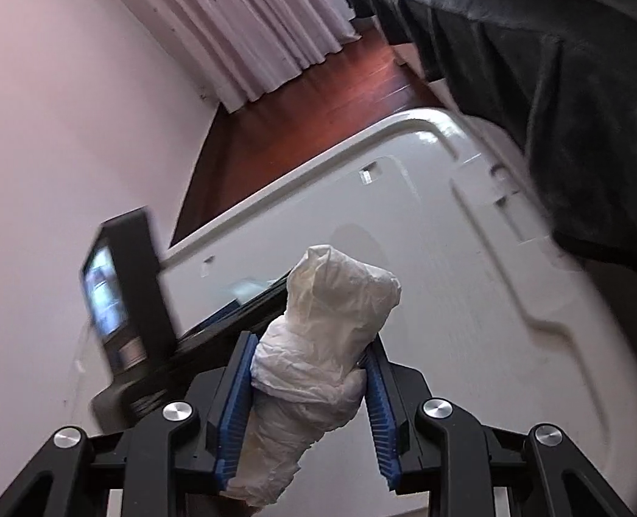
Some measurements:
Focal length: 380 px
Pixel (515, 5) lies at roughly 19 centimetres from the camera.
Pixel (445, 480) lies at roughly 5 centimetres from the camera.
The crumpled white plastic wad near (320, 350) lies at roughly 10 centimetres from the camera.
Pixel (318, 271) lies at roughly 10 centimetres from the camera.
The white tabletop near (488, 314) lies at roughly 23 centimetres from the camera.
Pixel (53, 171) lies at roughly 84 centimetres from the camera.
Along the optical axis, pixel (49, 213) is offset behind pixel (482, 331) by 57 centimetres.
The depth at pixel (85, 382) is 46 centimetres.
